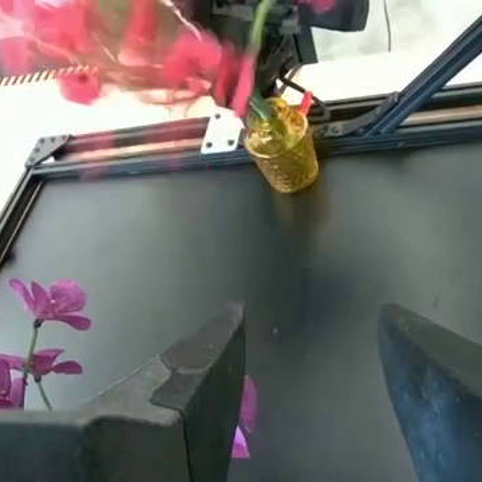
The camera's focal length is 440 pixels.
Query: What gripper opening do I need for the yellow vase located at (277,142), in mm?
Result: About 69 mm across.
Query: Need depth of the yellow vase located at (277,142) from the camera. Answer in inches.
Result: It's roughly 18.3 in from the lens.
